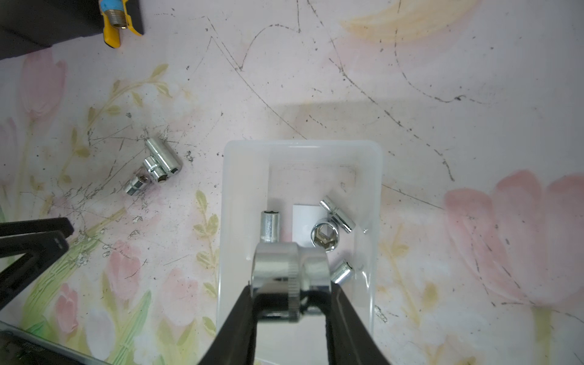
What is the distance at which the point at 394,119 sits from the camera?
189mm

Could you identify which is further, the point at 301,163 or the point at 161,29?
the point at 161,29

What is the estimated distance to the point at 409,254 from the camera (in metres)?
0.185

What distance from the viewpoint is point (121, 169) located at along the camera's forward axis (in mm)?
277

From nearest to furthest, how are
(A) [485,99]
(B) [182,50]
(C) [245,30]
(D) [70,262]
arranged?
(A) [485,99] < (C) [245,30] < (B) [182,50] < (D) [70,262]

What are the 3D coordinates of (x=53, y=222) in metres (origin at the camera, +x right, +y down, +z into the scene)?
(-0.208, 0.037, 0.181)

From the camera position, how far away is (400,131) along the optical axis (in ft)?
0.613

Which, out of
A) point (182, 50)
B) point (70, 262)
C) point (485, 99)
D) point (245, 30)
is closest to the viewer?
point (485, 99)

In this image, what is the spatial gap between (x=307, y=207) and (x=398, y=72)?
145 millimetres

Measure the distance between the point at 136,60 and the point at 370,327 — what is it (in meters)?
0.373

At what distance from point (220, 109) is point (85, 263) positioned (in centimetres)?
29.1

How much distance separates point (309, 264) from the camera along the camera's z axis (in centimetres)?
8.7

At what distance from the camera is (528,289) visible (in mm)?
163

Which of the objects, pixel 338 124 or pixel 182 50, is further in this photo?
pixel 182 50

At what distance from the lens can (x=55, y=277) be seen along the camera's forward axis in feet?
1.021

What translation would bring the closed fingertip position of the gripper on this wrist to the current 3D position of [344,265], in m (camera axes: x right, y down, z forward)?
(0.050, 0.023, 0.090)

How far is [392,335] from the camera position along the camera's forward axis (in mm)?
188

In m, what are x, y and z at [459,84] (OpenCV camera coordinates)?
(0.146, -0.075, 0.175)

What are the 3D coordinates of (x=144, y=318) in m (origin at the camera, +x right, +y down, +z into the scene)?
(-0.187, 0.170, 0.265)

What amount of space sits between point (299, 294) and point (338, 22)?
0.226 meters

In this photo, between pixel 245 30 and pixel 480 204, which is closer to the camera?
pixel 480 204

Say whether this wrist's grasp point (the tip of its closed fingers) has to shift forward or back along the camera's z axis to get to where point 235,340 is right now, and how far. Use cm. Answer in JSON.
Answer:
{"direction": "back", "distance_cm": 3.2}

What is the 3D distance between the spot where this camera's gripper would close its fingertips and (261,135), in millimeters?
162

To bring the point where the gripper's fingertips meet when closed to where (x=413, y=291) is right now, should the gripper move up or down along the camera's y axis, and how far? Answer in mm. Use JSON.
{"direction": "down", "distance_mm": 45}

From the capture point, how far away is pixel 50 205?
31.5cm

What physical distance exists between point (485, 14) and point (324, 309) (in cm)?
24.8

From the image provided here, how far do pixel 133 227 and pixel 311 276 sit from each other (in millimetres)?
287
